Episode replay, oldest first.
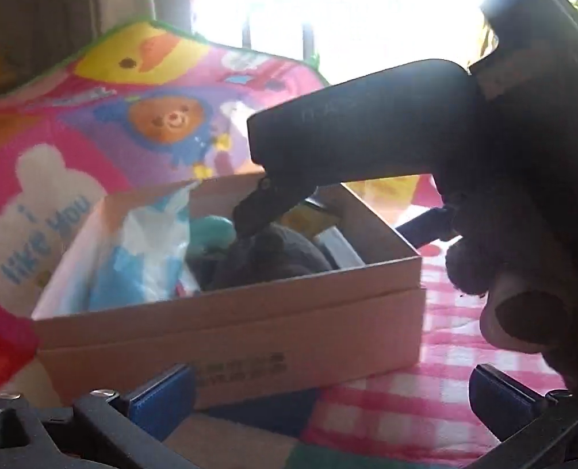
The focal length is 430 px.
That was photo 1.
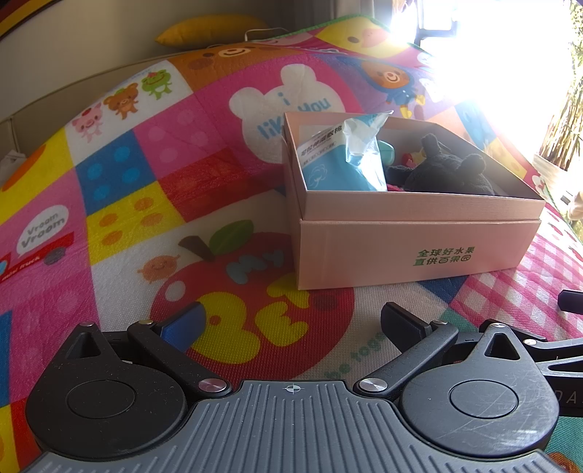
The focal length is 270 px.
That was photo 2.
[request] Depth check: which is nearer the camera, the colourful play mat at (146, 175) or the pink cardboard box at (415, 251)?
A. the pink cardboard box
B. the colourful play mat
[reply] A
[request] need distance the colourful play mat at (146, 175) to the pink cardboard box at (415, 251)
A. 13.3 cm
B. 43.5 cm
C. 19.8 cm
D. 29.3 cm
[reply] D
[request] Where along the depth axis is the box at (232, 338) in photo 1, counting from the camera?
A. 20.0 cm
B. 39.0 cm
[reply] A
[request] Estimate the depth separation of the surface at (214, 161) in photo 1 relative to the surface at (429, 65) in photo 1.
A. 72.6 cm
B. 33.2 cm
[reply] B
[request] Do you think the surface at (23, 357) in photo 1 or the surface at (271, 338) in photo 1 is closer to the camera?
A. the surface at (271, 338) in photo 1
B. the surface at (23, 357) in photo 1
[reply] A
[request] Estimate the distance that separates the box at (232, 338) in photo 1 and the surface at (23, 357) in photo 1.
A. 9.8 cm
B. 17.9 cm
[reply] B
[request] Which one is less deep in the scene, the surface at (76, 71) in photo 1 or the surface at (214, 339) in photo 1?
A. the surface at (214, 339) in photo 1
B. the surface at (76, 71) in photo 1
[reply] A
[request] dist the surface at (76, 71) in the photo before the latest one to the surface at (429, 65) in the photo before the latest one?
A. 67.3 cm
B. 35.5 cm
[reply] A
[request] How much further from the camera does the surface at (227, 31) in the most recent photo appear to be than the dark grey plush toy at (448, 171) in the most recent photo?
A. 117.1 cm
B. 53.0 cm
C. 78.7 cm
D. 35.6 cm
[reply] B
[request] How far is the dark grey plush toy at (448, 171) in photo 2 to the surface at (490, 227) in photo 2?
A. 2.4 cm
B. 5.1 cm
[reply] B
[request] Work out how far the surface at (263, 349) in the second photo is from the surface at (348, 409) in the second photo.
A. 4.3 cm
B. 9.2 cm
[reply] B
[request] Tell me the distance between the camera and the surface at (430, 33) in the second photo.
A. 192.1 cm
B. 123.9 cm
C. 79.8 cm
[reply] A
